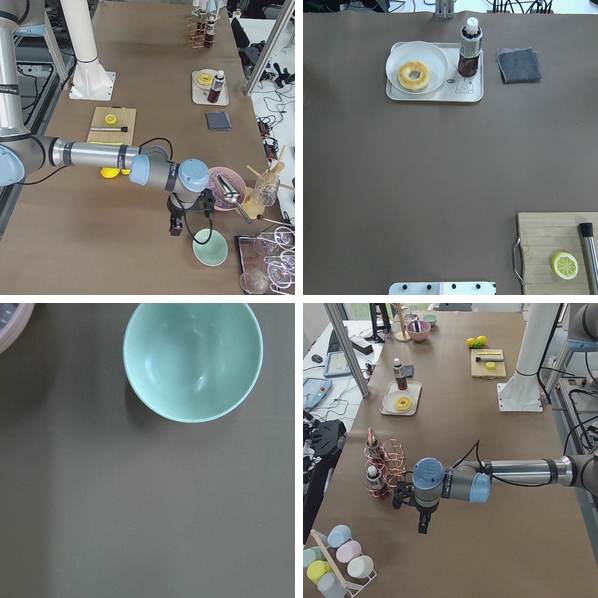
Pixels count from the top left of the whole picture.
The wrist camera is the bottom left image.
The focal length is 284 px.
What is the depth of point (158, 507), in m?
0.347
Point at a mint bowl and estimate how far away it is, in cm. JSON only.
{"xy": [193, 358], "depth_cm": 32.6}
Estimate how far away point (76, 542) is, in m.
0.345
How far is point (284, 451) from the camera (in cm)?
34.9
